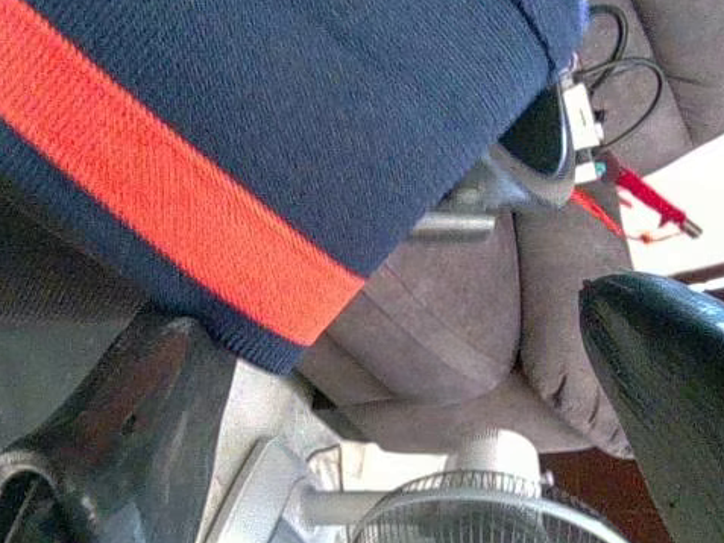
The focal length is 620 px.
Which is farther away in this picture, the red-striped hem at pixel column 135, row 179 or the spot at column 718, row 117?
The spot at column 718, row 117
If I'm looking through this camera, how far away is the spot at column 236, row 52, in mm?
77 millimetres
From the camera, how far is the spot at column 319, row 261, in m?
0.090 metres
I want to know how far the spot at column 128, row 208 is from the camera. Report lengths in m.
0.079 metres
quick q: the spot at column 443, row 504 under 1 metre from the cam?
Yes
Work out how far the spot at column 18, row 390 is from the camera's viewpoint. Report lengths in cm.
30.9 centimetres
